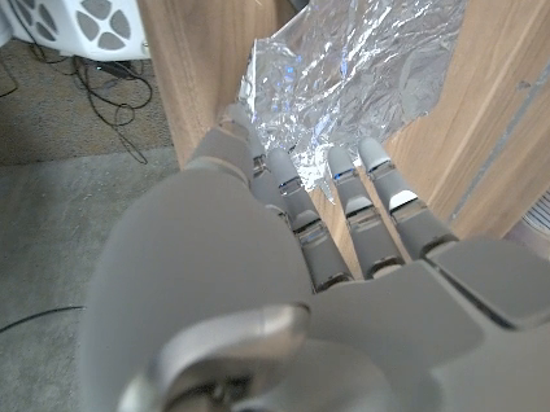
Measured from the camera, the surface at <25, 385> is 72cm away.
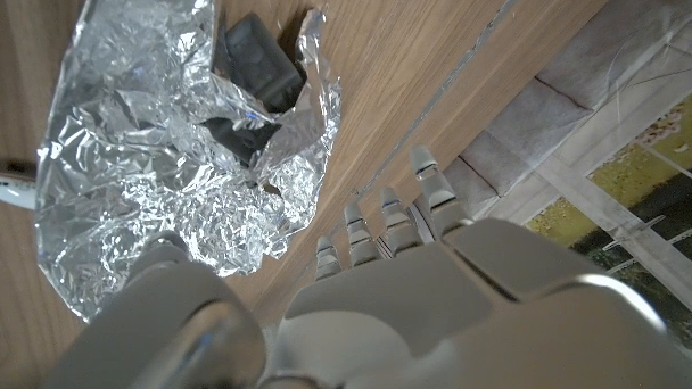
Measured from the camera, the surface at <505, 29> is 32cm away.
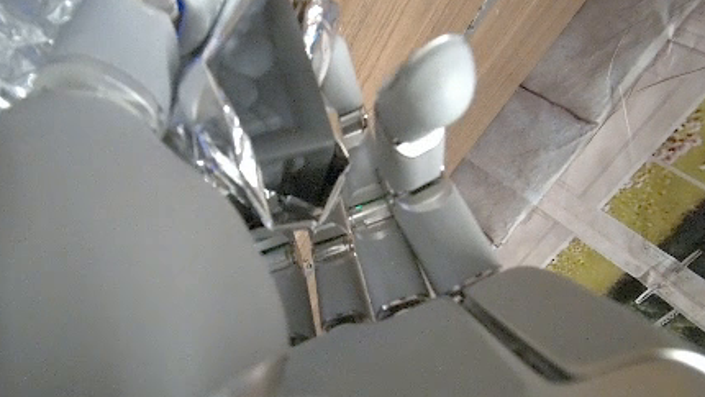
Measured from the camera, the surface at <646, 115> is 50cm away.
